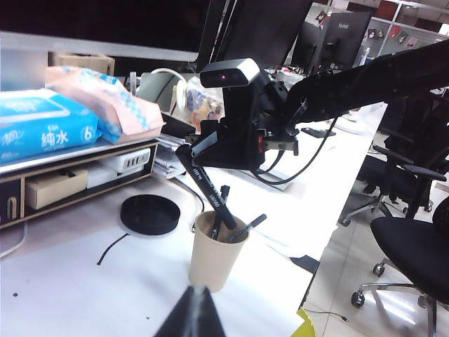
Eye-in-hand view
Please report the distance between the lens and the paper cup. [centimetres]
40.0 centimetres

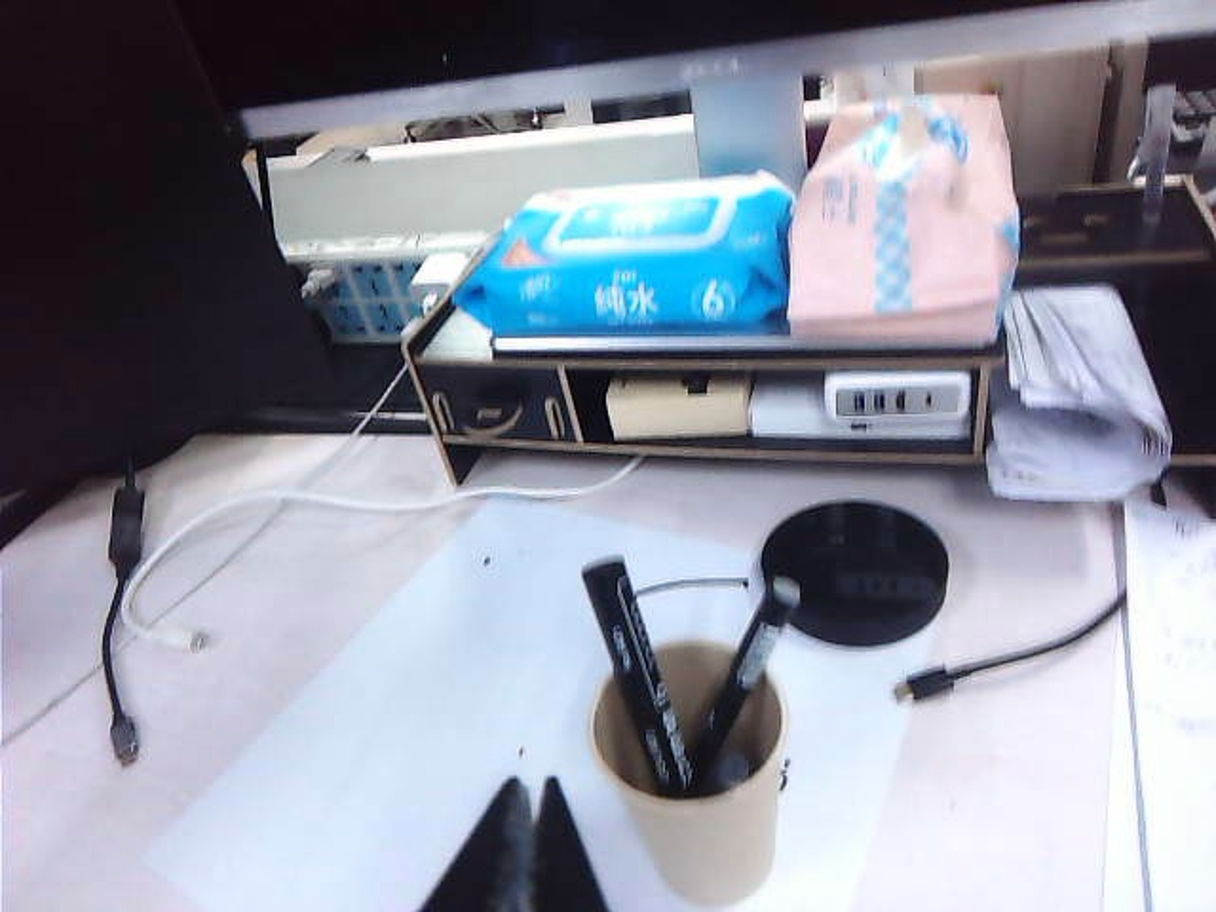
Please report the distance between the lens and the marker at 783,593. [centimetres]
31.6 centimetres

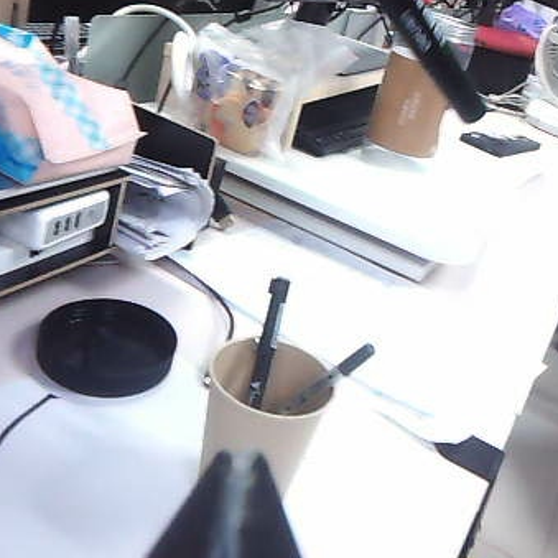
Please report the distance between the lens and the marker at 305,397. [centimetres]
44.5 centimetres

